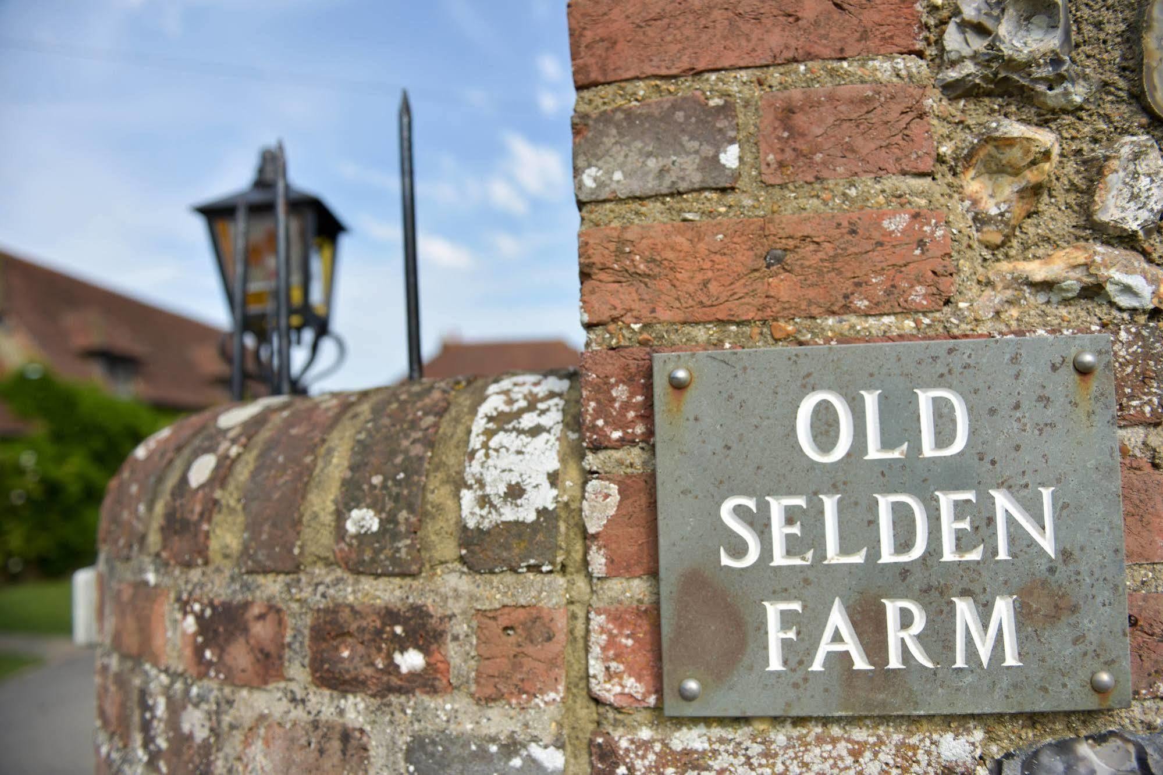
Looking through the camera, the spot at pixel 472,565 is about 26.3 inches away.
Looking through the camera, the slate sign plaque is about 24.6 inches away.
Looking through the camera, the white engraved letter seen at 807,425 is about 25.0 inches away.
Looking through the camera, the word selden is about 24.6 inches away.
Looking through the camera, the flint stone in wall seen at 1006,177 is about 25.8 inches away.
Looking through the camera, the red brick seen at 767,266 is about 25.3 inches away.
